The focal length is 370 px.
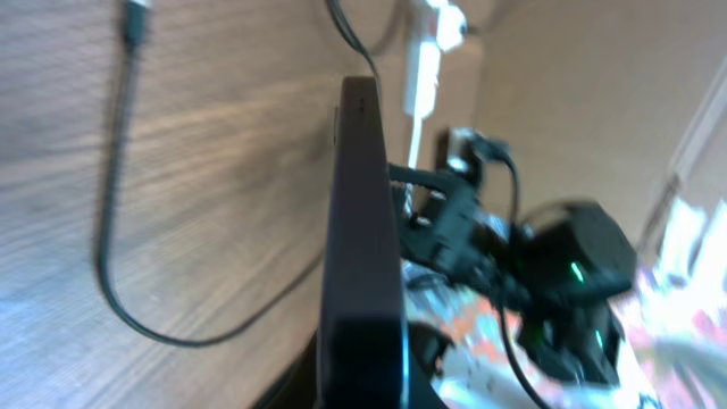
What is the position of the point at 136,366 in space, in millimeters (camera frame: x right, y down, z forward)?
(-179, 126, 287)

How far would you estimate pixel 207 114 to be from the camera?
273 mm

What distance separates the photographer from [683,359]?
87.7cm

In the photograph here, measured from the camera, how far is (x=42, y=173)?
19.7 centimetres

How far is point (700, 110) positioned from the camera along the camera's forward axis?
2.213 feet

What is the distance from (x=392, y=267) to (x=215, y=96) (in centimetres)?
25.7

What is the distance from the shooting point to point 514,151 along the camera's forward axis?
0.889 m

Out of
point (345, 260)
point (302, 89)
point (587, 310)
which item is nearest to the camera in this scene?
point (345, 260)

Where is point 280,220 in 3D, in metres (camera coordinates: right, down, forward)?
(-0.088, 0.016, 0.385)

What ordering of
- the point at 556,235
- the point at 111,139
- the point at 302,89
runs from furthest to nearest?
the point at 302,89, the point at 556,235, the point at 111,139

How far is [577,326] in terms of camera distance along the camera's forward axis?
31.2cm

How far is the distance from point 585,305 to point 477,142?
160mm

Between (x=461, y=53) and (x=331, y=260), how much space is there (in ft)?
2.387

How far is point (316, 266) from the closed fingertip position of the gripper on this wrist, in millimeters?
392

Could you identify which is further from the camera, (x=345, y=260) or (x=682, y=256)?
(x=682, y=256)

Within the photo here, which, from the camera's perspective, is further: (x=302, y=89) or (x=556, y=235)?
(x=302, y=89)

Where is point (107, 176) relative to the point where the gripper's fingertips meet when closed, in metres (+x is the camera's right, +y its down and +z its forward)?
(-0.158, -0.051, 0.130)

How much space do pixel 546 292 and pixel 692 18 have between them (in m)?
0.672

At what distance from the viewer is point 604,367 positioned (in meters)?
0.316

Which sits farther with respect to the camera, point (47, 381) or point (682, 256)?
point (682, 256)

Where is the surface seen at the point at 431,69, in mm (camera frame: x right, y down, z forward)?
(97, -197, 536)

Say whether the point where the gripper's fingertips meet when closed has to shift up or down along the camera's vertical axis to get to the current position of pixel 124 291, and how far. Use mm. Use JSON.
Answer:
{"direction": "down", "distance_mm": 27}

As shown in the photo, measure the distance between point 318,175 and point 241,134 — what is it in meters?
0.128

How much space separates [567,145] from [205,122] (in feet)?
2.601

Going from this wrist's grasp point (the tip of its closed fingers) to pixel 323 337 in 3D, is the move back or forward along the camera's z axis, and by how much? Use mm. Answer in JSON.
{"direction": "back", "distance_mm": 37}

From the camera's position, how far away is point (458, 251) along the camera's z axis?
291 millimetres

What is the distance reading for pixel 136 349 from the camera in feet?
0.925
